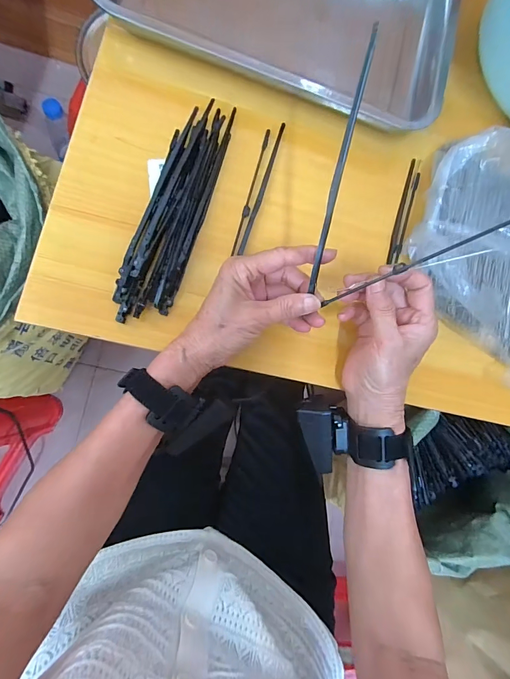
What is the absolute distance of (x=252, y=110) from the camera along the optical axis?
35.3cm

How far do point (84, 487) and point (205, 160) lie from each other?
300 millimetres

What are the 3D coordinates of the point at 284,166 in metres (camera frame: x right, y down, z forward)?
(0.030, -0.176, 0.354)

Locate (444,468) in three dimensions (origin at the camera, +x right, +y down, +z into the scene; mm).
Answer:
(322, 219, 594)

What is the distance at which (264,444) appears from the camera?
1.588 ft

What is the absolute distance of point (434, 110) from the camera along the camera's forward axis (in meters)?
0.34

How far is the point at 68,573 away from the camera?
9.94 inches

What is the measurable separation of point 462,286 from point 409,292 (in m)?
0.07

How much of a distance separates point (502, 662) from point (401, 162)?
0.65m

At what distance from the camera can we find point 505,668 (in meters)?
0.46

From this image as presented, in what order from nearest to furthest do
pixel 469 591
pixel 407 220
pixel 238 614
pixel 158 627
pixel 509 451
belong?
pixel 158 627, pixel 238 614, pixel 407 220, pixel 469 591, pixel 509 451

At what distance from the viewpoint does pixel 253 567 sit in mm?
378

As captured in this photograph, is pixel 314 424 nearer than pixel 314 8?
Yes

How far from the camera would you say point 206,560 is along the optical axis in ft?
1.10

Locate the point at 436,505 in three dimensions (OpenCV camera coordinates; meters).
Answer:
(0.309, 0.283, 0.597)

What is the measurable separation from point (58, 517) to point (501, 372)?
417mm

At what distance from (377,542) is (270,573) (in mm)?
147

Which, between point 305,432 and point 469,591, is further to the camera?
point 469,591

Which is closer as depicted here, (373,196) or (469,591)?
(373,196)

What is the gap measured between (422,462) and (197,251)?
21.05 inches

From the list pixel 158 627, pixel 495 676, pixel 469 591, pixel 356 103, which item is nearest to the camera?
pixel 356 103

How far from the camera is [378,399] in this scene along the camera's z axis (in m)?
0.29

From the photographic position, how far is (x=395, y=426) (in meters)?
0.29
